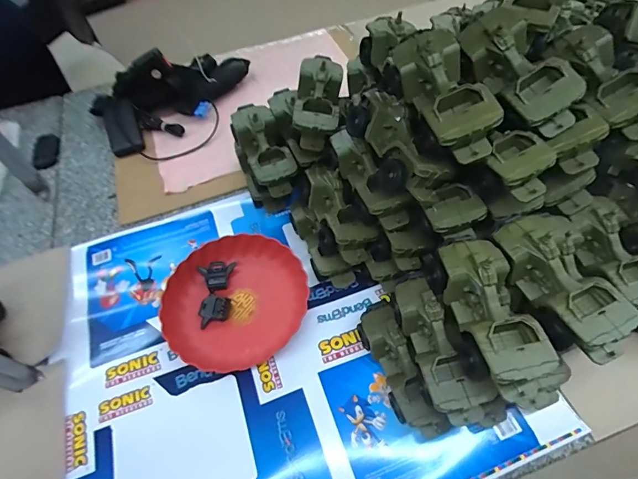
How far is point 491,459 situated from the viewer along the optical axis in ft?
1.70

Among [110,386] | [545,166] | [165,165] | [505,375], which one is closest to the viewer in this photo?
[505,375]

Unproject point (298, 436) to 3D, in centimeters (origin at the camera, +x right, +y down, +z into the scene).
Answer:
(-3.0, 28.5, 54.9)

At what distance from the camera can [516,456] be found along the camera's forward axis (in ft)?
1.70

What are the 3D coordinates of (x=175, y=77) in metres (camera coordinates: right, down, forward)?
(-0.329, -0.372, 0.869)

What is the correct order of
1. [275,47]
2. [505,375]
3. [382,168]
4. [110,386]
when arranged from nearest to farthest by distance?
[505,375]
[382,168]
[110,386]
[275,47]

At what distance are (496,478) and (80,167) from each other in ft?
3.25

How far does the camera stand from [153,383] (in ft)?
1.97

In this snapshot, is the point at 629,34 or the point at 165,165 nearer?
the point at 629,34

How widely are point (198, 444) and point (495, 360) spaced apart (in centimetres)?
43.1

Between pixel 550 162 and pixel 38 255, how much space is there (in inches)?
34.73

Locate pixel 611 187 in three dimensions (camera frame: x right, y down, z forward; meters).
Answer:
(0.457, -0.081, 0.593)

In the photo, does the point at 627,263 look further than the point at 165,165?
No

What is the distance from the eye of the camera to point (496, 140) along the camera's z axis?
0.48 metres

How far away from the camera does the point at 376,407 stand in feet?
1.86

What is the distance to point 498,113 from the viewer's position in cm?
43.3

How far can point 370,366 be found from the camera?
1.976ft

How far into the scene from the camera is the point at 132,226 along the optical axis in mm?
775

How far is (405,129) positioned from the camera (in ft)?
1.76

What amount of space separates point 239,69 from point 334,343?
2.490 feet

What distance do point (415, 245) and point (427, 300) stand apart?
0.11 metres

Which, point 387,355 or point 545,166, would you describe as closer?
point 545,166

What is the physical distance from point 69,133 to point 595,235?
3.694 ft
